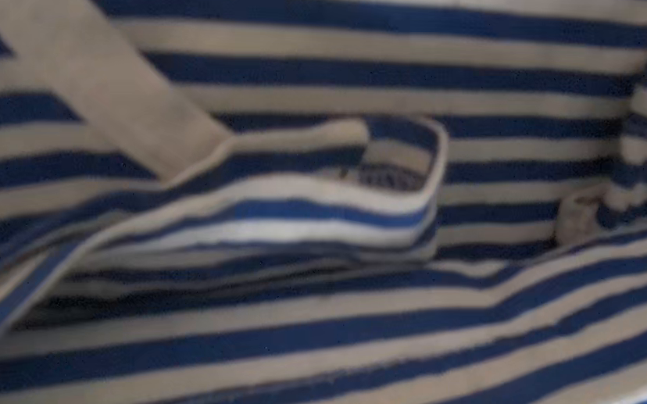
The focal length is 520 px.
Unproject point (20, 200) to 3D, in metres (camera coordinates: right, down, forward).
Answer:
(-0.052, 0.000, 0.086)

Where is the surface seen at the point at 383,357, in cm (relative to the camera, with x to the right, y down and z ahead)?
(1.1, 2.8, 9.9)

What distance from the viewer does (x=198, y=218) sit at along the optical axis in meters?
0.088

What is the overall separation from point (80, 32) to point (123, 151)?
0.061 ft

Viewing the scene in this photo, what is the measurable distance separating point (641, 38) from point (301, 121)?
0.266 feet

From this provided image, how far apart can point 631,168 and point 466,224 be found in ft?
0.129

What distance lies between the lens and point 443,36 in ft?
0.359

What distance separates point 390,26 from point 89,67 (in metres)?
0.055

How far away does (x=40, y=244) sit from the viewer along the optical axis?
81mm

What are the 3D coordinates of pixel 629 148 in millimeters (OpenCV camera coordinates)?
(69, -10, 128)

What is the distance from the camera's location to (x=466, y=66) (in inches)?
4.46

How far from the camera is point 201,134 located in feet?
0.308

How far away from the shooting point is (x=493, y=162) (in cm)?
12.3

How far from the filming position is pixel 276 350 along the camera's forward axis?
0.095 metres

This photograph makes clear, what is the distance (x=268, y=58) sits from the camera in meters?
0.097

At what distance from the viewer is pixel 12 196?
0.085 meters
